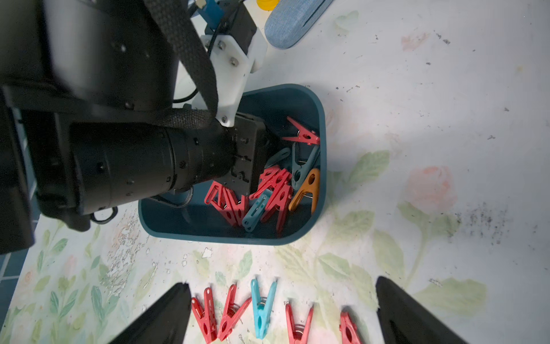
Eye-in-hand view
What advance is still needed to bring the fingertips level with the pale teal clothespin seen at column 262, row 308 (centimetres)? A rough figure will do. 8 cm
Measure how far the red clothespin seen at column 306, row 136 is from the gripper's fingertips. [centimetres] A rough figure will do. 20 cm
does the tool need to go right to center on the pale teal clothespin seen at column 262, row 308 no
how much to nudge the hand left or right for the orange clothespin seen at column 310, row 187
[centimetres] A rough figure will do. right 4 cm
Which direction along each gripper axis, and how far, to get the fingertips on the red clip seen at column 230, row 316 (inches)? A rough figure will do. left 2 in, then down 6 in, then forward 3 in
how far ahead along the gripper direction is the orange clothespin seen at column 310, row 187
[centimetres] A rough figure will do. 14 cm
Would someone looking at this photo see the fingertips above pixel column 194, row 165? no
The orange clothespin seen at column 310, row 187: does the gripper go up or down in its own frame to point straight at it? down
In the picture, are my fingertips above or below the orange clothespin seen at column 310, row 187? below
